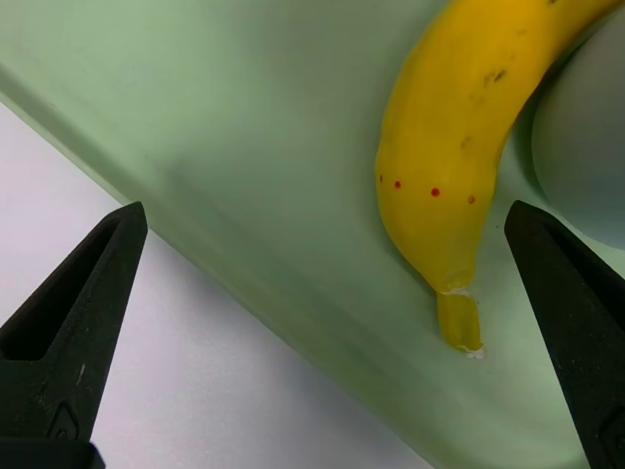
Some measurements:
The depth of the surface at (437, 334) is 15.7 centimetres.
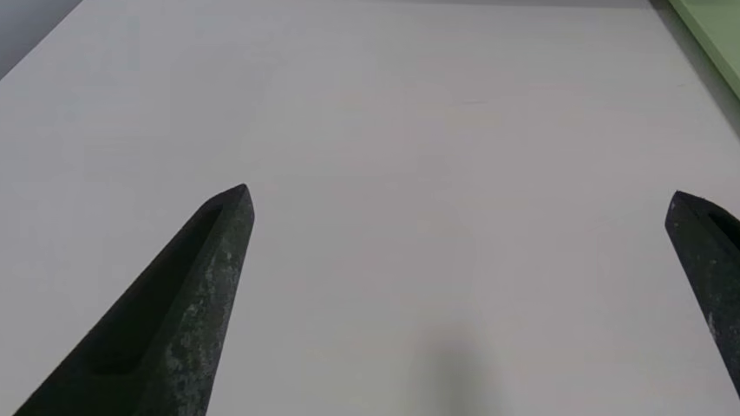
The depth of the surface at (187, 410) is 8.6 centimetres.
